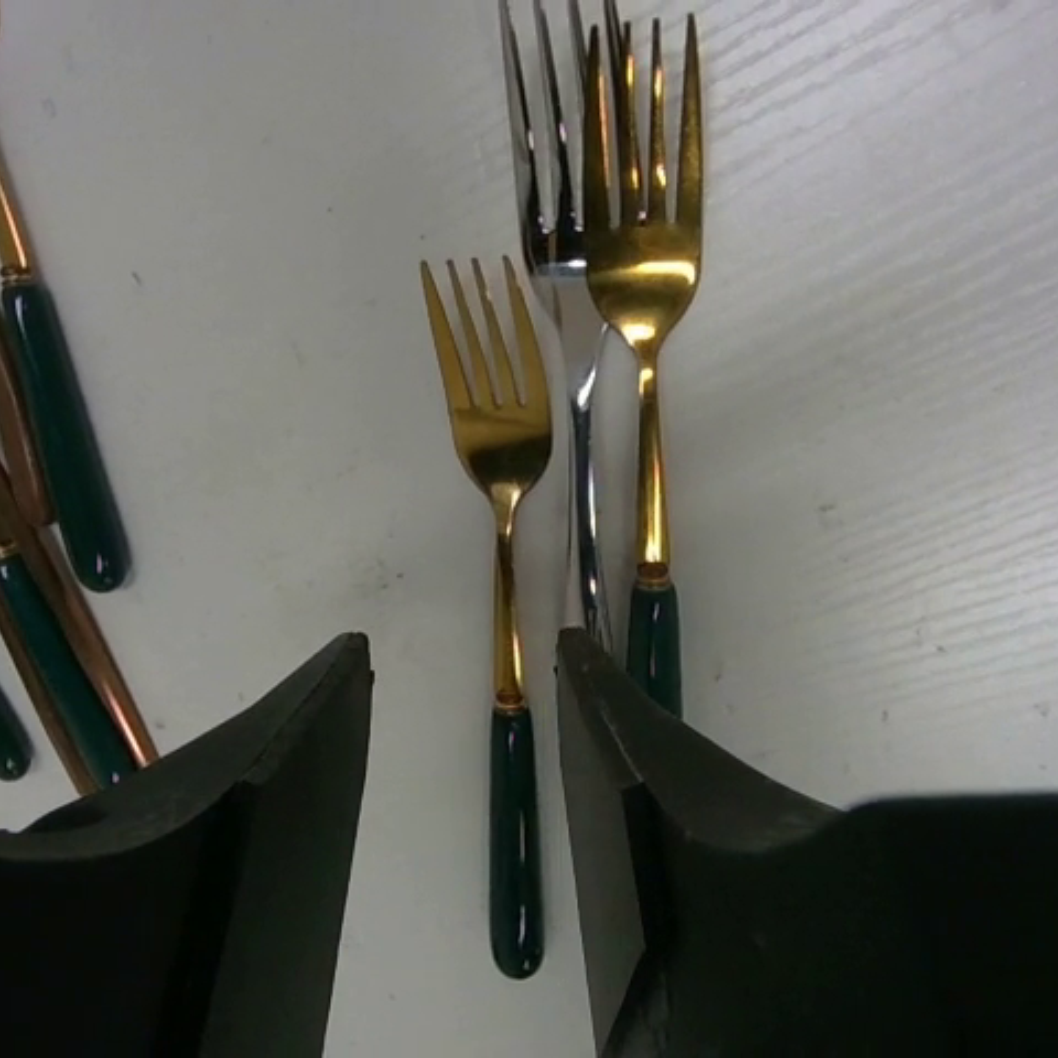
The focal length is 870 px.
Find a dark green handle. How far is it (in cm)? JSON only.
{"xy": [60, 424], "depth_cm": 22.8}
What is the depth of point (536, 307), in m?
0.187
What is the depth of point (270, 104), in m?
0.192
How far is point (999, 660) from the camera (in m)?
0.184
